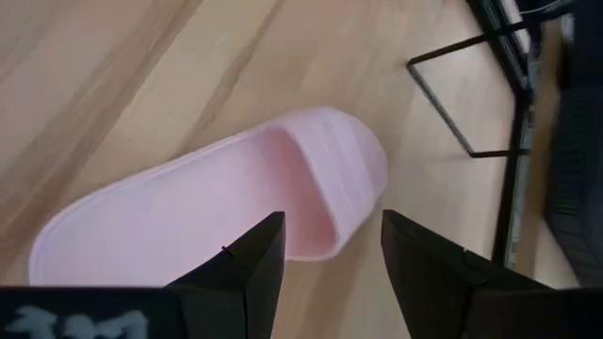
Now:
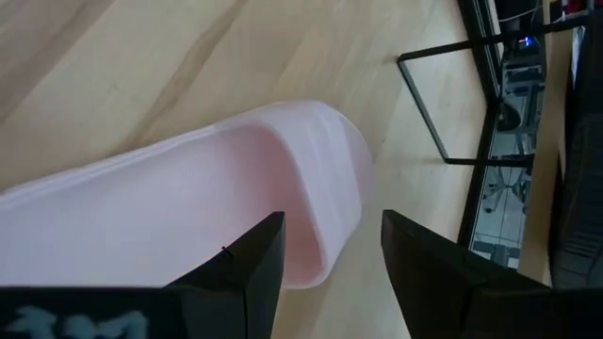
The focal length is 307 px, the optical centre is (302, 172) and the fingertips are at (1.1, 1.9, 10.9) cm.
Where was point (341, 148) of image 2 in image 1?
[352, 144]
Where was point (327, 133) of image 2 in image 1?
[336, 133]
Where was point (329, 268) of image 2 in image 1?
[340, 246]
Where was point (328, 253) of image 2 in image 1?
[341, 235]
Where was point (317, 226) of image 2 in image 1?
[332, 213]
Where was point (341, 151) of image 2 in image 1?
[352, 146]
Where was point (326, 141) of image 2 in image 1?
[337, 138]
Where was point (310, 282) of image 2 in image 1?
[325, 255]
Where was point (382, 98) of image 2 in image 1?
[395, 100]
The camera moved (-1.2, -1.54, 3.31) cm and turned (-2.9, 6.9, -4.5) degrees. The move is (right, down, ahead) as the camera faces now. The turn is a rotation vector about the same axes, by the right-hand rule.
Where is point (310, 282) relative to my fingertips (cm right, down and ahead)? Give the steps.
Match in image 1: (325, 255)
Lens distortion: small
Corrected for the turn = (325, 255) rotated by (2.9, -6.9, 4.5) degrees = (282, 239)
Parallax in y = 239 - 282 = -43 px
Pixels from centre = 239 - 172 = 67 px
Depth = (focal length × move down - pixels from centre × move ahead) / parallax = (307 × (-1.54) - 67 × 3.31) / (-43) = (-472.78 - 221.77) / (-43) = -694.55 / (-43) = 16.2 cm
Right of the camera = (x - centre x) × depth / focal length = (310 - 302) × 16.2 / 307 = 0.4 cm
Down from the camera = (y - centre y) × depth / focal length = (282 - 172) × 16.2 / 307 = 5.8 cm
Offset = (right, down, depth) - fingertips = (0.4, 5.8, 16.2) - (1.1, 1.9, 10.9) = (-0.7, 3.9, 5.3) cm
Between the fingers? no
